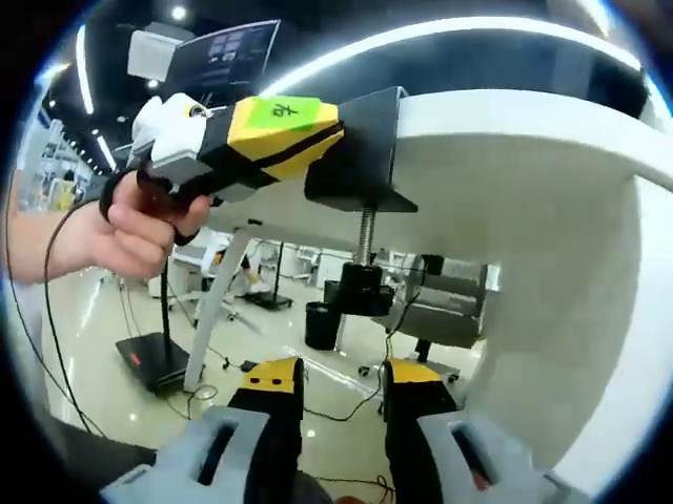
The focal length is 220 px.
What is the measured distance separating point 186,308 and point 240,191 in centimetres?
171.5

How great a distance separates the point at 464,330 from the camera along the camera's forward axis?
0.82m

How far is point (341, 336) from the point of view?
52.44 inches

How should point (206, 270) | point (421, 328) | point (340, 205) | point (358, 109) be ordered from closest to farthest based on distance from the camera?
point (358, 109) < point (340, 205) < point (421, 328) < point (206, 270)

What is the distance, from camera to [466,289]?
1.08 meters

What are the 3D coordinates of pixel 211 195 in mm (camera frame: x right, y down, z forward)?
(-91, -39, 128)

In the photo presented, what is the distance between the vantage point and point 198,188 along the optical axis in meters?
0.11

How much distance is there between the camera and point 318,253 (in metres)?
3.27

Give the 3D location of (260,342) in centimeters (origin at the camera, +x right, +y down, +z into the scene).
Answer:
(-53.5, 56.1, 123.0)

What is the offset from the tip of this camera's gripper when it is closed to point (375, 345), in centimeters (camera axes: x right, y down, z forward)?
(20.1, 61.2, 135.6)

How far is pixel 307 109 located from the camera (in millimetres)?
80

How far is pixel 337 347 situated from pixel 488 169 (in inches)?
56.23

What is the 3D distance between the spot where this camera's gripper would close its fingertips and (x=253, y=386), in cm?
7.4

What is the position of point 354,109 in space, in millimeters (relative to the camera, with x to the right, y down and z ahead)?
(4, -68, 90)

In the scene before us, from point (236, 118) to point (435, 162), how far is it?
92 mm

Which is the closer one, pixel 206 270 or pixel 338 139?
pixel 338 139

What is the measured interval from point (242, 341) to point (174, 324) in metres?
0.50

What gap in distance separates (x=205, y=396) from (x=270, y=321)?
0.99m

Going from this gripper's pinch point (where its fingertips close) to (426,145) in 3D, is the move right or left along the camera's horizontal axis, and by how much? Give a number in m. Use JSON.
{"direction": "right", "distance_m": 0.022}

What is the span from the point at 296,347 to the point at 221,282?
2.724 feet

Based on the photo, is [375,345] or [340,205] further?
[375,345]

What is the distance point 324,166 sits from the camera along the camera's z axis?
0.10 meters

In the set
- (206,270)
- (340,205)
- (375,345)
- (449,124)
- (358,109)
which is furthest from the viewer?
(375,345)

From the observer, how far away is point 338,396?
0.86 m

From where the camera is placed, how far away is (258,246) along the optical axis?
201.1cm

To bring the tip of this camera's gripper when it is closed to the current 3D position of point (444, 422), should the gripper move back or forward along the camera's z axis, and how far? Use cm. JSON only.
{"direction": "back", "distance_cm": 7.8}

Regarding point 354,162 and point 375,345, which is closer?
point 354,162
